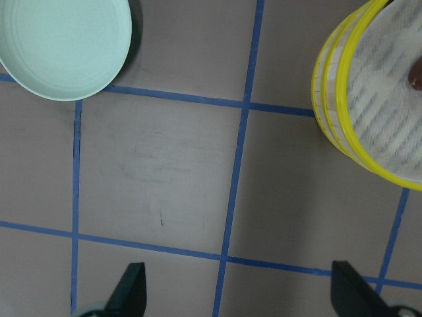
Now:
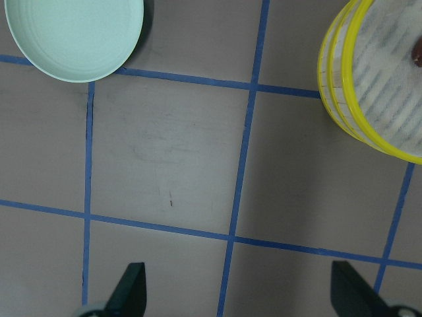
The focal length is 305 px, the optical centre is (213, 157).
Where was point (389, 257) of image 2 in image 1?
[385, 277]
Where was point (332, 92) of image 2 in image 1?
[326, 113]
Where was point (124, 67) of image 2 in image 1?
[113, 84]
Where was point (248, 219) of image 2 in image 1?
[241, 239]
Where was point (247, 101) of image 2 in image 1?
[239, 119]
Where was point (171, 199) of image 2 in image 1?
[161, 218]
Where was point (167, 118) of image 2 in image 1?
[157, 136]
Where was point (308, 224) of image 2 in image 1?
[302, 244]
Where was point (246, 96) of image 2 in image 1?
[238, 115]
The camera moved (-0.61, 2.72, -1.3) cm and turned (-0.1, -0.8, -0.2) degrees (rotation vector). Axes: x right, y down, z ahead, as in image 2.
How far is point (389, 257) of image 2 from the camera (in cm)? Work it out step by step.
Same point in image 1: (385, 277)
Lens distortion: small
Without the rotation = (385, 277) rotated by (0.1, 0.8, 0.2) degrees = (390, 278)
Parallax in y = 278 − 257 = 21 px
Pixels from centre = 278 − 157 = 121 px
Depth = (focal length × move down − pixels from centre × move ahead) / parallax = (305 × 2.72 − 121 × (-1.3)) / 21 = (829.6 − (-157.3)) / 21 = 986.9 / 21 = 47.0 cm
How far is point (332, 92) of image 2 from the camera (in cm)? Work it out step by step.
Same point in image 1: (326, 113)
Lens distortion: small
Without the rotation = (326, 113) rotated by (0.1, 0.8, 0.2) degrees = (331, 113)
Parallax in y = 113 − 92 = 21 px
Pixels from centre = 113 − 157 = -44 px
Depth = (focal length × move down − pixels from centre × move ahead) / parallax = (305 × 2.72 − (-44) × (-1.3)) / 21 = (829.6 − 57.2) / 21 = 772.4 / 21 = 36.8 cm
